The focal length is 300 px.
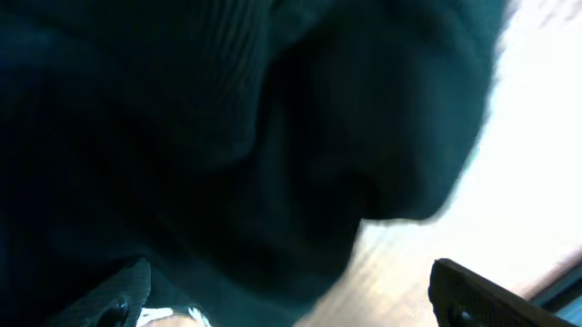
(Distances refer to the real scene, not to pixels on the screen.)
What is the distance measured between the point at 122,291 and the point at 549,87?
183 millimetres

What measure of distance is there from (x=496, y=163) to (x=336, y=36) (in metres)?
0.110

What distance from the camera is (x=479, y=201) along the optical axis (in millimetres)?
161

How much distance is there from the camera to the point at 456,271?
0.082 m

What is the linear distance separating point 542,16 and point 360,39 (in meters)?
0.075

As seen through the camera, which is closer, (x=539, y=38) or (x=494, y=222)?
(x=539, y=38)

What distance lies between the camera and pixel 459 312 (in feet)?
0.264

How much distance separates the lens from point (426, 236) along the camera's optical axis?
16.9cm

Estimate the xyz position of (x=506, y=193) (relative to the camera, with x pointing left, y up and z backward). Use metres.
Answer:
(-0.117, -0.016, -0.160)

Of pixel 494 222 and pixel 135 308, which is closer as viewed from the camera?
pixel 135 308

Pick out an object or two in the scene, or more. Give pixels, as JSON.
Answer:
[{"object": "black shirt", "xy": [274, 119]}]

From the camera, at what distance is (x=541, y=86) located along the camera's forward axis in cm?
13.0

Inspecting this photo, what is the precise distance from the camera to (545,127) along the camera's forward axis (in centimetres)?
14.1

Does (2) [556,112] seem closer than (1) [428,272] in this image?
Yes

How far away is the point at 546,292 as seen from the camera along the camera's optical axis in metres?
0.219

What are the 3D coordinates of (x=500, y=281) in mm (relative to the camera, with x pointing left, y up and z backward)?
(-146, -82, -204)

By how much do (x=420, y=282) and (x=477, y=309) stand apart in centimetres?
13.0

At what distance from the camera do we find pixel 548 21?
0.116 metres
